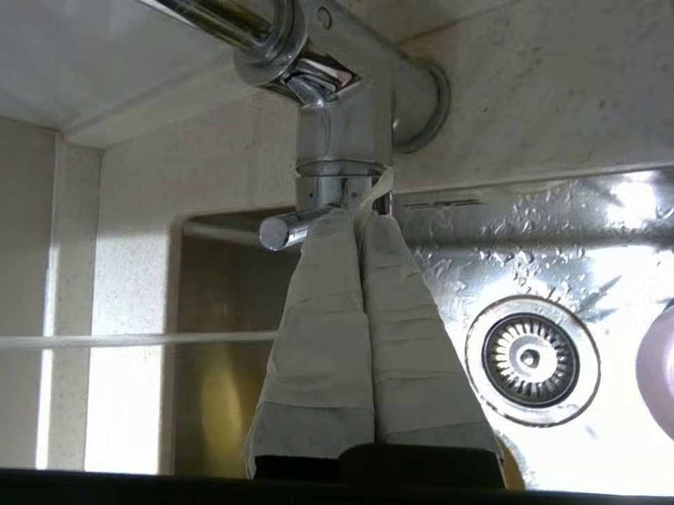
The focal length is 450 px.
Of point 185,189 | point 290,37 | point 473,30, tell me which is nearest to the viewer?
point 290,37

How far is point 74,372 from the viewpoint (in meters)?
0.466

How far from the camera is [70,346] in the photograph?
455mm

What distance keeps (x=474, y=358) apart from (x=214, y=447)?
0.867 feet

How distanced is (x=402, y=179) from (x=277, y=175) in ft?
0.304

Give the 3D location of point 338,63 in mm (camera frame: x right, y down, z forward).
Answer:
(0, -77, 184)

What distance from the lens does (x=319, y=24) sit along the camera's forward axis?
0.566 ft

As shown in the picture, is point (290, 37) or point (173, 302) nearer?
point (290, 37)

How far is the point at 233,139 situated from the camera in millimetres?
327

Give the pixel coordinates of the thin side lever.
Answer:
[293,229]

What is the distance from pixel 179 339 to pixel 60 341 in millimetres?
164

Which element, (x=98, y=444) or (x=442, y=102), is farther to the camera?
(x=98, y=444)

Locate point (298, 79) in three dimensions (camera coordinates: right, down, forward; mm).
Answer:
(-16, -70, 181)

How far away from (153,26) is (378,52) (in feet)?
0.545

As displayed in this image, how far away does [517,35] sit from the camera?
21.7cm

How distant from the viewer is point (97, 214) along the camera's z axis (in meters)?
0.458

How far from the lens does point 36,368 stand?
1.489 feet

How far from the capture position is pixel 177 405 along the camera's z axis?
398 mm
